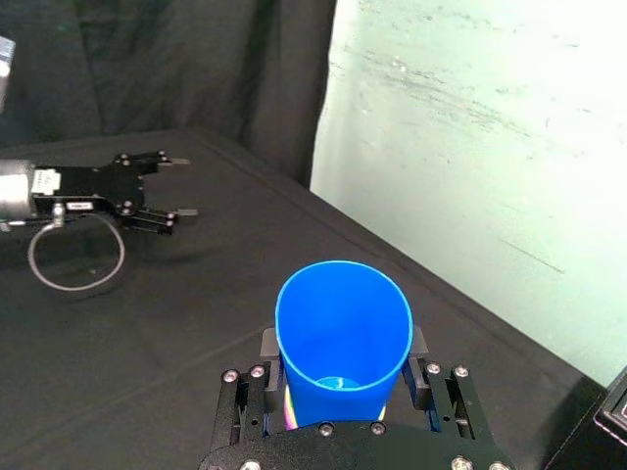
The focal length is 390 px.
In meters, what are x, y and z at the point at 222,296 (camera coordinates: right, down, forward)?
(-0.107, 0.062, 0.437)

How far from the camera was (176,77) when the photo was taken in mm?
785

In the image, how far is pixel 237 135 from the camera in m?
0.92

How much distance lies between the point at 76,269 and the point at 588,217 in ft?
2.32

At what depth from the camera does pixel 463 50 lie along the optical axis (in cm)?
66.0

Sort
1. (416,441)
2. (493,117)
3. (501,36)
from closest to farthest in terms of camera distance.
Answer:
1. (416,441)
2. (501,36)
3. (493,117)

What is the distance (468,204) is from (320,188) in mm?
455

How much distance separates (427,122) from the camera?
757 millimetres

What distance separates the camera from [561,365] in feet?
1.34

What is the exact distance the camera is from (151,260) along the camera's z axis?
0.47 metres

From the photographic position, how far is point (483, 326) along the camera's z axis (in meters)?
0.45

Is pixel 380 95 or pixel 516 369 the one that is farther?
pixel 380 95

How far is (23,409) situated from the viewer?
304mm

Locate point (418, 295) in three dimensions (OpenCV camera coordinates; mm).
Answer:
(125, 67, 478)

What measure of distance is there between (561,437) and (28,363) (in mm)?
478

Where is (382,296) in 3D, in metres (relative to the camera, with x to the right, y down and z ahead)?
(0.030, 0.026, 0.179)

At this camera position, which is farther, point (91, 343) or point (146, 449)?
point (91, 343)

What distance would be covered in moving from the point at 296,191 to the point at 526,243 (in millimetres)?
410

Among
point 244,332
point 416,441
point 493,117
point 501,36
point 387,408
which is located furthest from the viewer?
point 493,117

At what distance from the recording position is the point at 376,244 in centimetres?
56.1

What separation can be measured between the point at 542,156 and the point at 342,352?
564 mm

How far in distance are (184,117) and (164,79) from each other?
0.284 feet

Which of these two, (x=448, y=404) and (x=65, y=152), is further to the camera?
(x=65, y=152)
